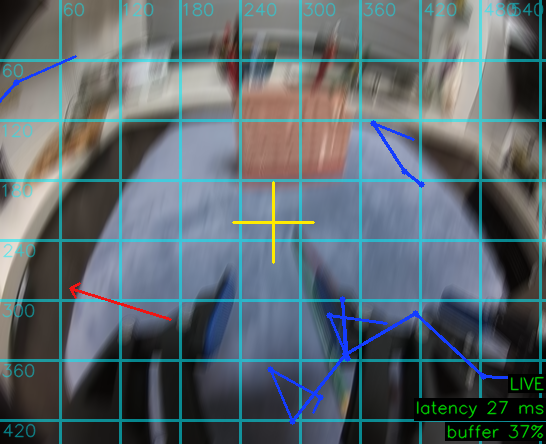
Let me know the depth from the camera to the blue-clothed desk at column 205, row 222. 273 mm
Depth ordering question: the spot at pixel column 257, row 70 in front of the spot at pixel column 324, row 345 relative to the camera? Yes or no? No
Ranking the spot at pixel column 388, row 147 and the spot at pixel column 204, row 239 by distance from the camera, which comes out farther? The spot at pixel column 388, row 147
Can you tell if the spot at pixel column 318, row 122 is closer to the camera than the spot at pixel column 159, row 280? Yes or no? No
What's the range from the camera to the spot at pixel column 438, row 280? 217 mm
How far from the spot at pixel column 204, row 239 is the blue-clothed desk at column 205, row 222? 30 mm
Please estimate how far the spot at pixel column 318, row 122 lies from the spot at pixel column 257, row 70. 540 mm
